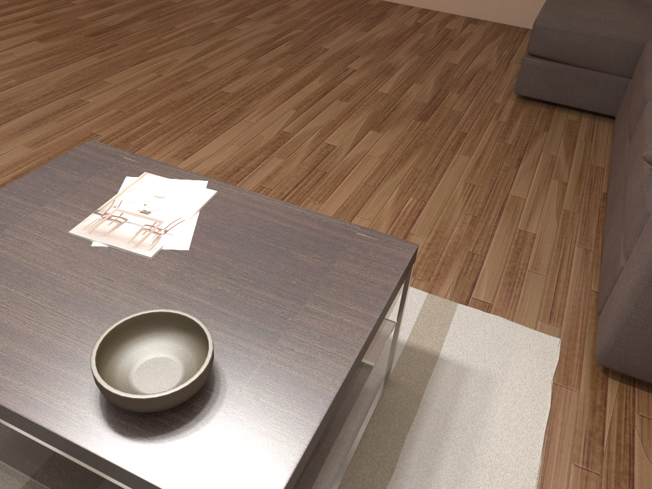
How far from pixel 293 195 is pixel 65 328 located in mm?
1597

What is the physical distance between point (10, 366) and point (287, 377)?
535 millimetres

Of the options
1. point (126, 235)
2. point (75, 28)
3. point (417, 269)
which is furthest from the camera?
point (75, 28)

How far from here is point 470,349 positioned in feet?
6.44

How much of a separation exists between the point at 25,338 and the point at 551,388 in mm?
1551

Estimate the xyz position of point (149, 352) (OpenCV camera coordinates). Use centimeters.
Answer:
(-35, 22, 113)

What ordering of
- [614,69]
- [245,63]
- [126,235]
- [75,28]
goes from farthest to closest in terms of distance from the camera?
[75,28] > [245,63] > [614,69] > [126,235]

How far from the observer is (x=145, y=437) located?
994 mm

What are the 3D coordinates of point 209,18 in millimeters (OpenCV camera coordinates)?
(-975, -1894, 4738)

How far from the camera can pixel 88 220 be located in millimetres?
1467

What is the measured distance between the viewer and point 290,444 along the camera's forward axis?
1003mm

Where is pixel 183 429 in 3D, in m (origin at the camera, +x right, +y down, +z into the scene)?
(-0.26, 0.33, 1.01)

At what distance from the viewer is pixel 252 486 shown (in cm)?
94

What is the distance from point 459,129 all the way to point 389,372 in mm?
2019

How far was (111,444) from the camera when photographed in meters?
0.98

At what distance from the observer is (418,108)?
3.59m

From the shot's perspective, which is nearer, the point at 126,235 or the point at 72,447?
the point at 72,447

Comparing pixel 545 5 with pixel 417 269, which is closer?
pixel 417 269

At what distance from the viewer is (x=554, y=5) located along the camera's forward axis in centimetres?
370

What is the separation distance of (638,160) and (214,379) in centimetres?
190

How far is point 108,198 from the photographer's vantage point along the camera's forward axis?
1564 mm

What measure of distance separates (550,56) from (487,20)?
78.6 inches

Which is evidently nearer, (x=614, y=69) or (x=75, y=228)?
(x=75, y=228)
